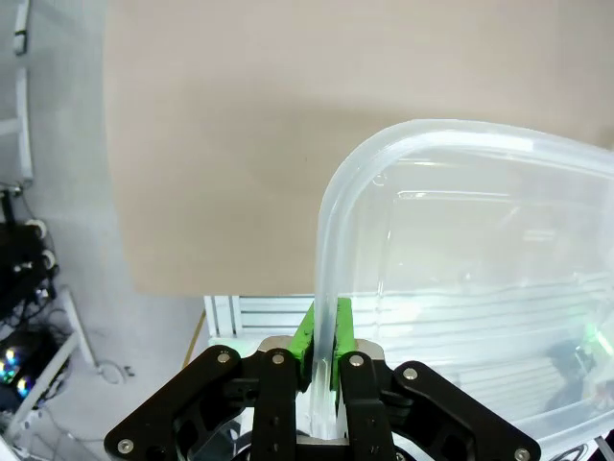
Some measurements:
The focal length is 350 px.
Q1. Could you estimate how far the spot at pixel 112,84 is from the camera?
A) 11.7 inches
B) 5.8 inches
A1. A

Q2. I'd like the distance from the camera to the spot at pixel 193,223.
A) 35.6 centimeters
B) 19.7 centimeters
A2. A

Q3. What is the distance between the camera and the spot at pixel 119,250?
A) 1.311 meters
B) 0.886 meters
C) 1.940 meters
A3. A

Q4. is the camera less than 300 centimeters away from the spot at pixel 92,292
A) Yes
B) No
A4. A

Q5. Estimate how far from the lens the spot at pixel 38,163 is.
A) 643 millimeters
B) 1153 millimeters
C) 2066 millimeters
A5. B

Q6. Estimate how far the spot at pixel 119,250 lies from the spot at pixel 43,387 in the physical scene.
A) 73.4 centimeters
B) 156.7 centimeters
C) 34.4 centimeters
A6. A

